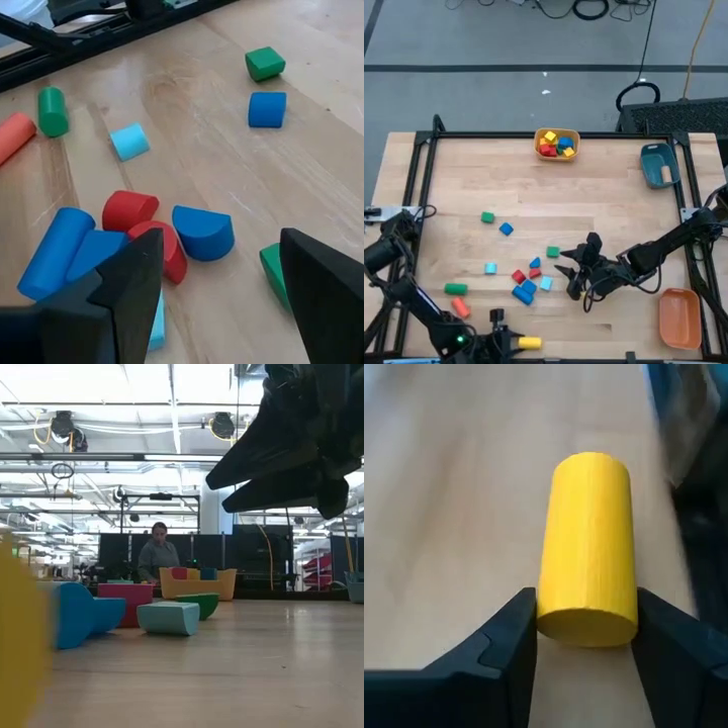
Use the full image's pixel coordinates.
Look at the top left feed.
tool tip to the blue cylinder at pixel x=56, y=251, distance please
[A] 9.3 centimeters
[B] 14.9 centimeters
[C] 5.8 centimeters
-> B
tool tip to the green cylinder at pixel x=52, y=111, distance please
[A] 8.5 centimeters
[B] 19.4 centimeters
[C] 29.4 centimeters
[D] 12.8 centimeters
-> C
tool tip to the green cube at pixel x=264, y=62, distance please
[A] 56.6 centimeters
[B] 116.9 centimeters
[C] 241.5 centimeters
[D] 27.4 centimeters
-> D
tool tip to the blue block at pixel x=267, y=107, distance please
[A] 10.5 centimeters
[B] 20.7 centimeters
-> B
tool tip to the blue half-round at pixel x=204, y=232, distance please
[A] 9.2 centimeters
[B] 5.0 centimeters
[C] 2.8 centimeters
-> A
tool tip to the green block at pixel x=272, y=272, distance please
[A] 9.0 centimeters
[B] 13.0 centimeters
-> A
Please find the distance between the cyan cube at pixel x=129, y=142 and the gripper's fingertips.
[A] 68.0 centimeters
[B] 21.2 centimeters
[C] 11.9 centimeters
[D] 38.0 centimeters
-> B
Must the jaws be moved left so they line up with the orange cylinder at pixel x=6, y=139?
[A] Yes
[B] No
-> A
